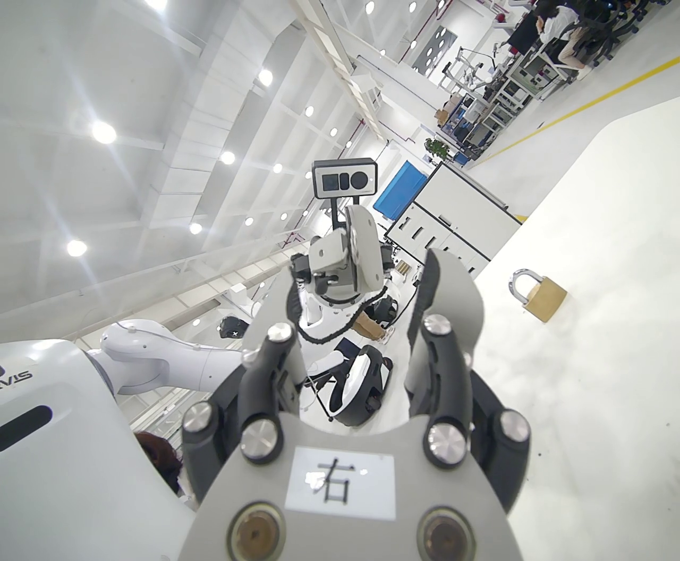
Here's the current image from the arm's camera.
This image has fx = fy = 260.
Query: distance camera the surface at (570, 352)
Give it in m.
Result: Around 0.234 m
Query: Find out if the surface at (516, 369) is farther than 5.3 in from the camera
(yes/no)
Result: Yes
